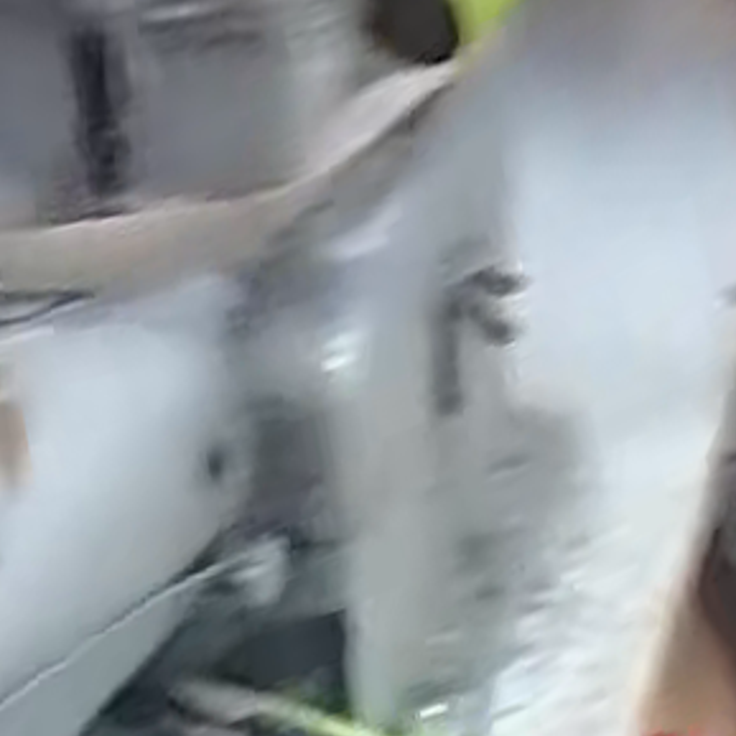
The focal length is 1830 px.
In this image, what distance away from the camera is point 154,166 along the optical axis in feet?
1.537

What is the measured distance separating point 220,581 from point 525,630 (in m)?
0.151

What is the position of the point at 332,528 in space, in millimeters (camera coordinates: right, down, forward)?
(-9, 42, 479)

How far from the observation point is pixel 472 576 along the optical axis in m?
0.590

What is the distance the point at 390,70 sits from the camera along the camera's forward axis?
0.463 metres

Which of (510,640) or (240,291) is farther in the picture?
(510,640)

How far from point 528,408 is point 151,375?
0.248 metres

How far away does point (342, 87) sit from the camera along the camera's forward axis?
17.99 inches

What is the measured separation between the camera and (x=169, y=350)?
0.451 metres

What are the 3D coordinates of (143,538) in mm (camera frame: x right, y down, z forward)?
(-54, 41, 441)

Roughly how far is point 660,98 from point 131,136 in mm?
491

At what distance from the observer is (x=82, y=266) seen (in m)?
0.429

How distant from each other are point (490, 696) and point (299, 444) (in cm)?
14.0

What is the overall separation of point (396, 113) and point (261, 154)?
35 mm

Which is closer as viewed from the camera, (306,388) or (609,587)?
(306,388)

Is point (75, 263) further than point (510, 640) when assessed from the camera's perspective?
No

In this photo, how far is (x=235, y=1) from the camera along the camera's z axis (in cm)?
44.1

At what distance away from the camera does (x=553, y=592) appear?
604 mm

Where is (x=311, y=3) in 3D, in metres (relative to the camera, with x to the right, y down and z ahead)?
(-0.013, -0.086, 0.444)

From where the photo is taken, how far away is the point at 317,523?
47.6 cm
